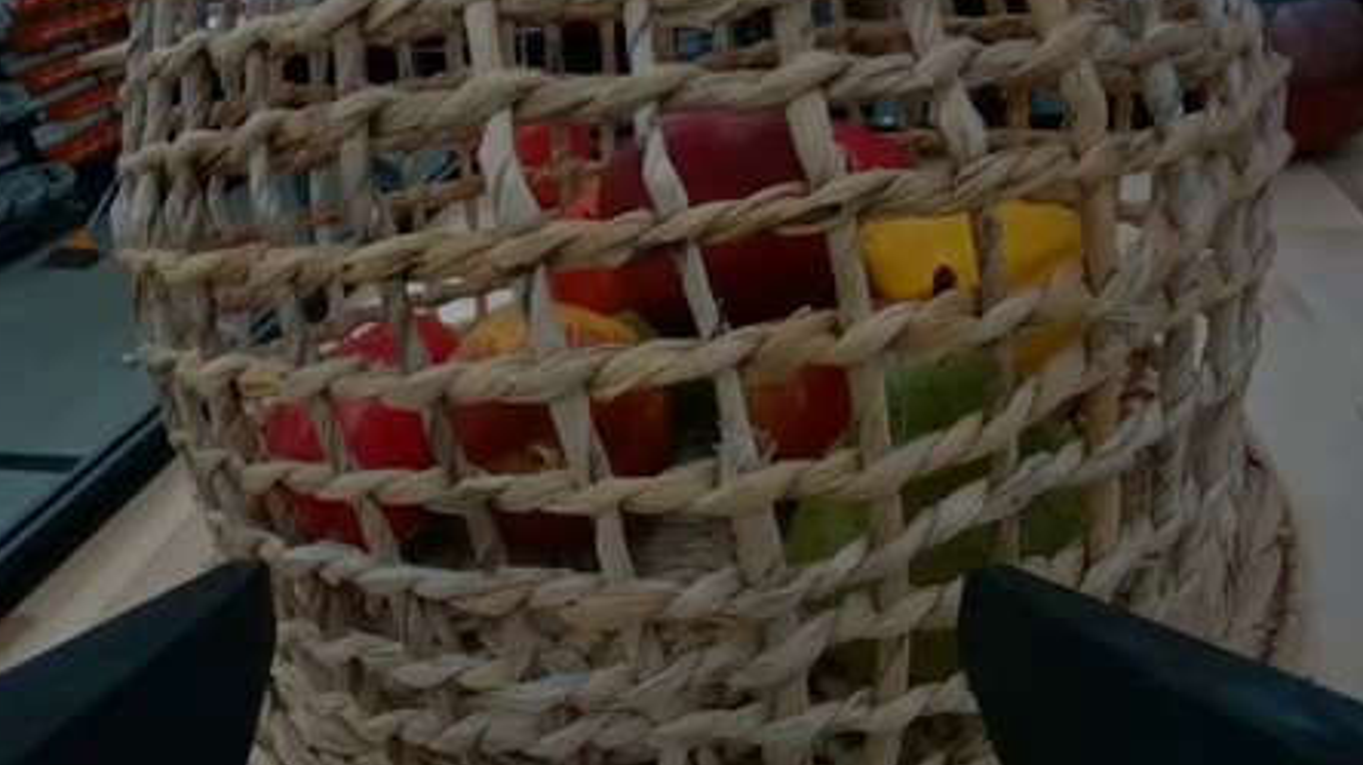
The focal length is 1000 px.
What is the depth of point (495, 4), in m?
0.175
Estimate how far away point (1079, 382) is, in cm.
18.7
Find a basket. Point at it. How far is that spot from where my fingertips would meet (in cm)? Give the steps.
Where the fingertips would meet: at (640, 617), depth ~ 11.0 cm
Basket: at (624, 726), depth ~ 20.4 cm
Forward = object depth - fingertip depth = 20.4 - 11.0 = 9.4 cm
Right of the fingertips ~ 0.6 cm
Down from the fingertips ~ 3.9 cm
Distance = sqrt(forward**2 + right**2 + down**2) = sqrt(9.4**2 + 0.6**2 + 3.9**2) = 10.2 cm
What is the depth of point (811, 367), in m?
0.181
